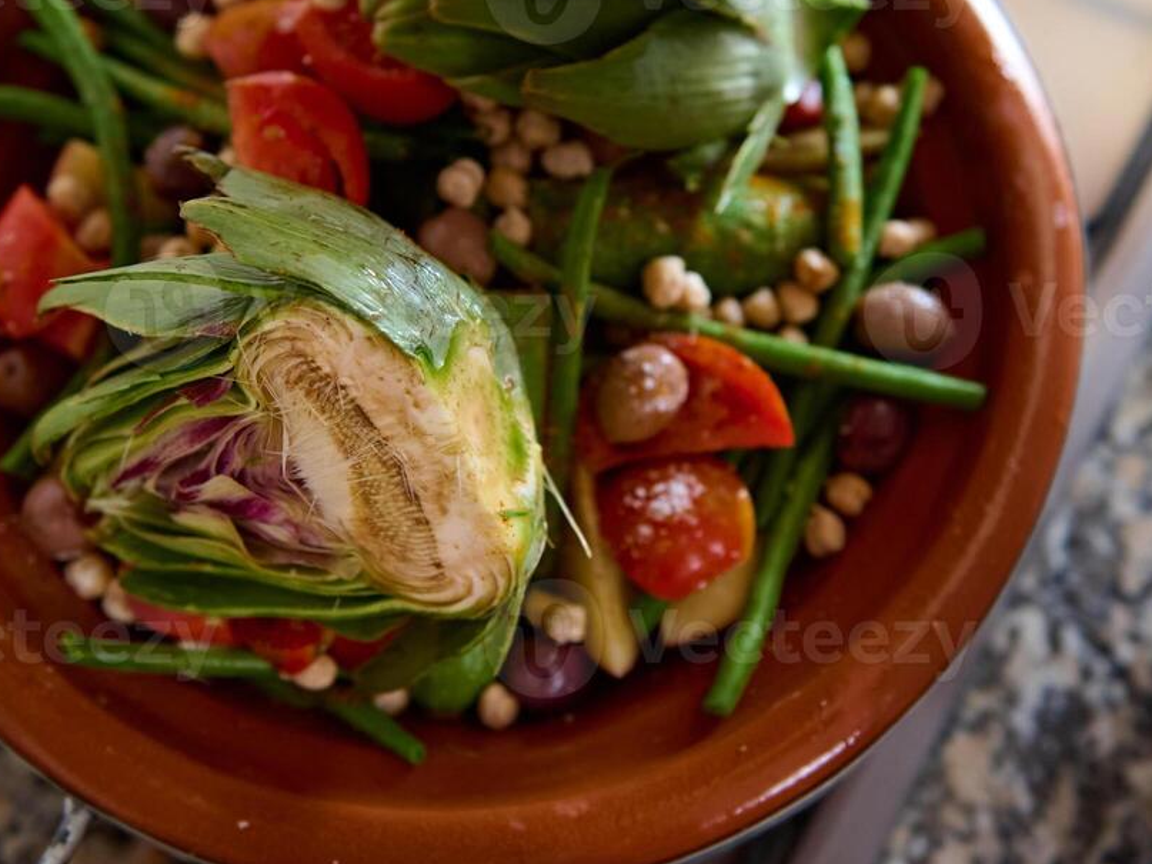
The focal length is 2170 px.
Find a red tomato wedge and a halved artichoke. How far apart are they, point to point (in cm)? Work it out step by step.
Red tomato wedge: pixel (704, 413), depth: about 49.8 cm
Halved artichoke: pixel (311, 434), depth: about 41.7 cm
Offset across the image: about 7.8 cm
Depth offset = 49.8 - 41.7 = 8.1 cm
Straight-line distance = sqrt(offset across the image^2 + depth offset^2) = sqrt(7.8^2 + 8.1^2) = 11.2 cm
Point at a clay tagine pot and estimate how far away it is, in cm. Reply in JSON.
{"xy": [470, 777], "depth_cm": 47.7}
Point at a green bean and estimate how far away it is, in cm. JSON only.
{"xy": [761, 344], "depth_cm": 50.9}
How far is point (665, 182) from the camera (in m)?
0.52
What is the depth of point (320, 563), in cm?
45.3
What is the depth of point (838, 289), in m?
0.52
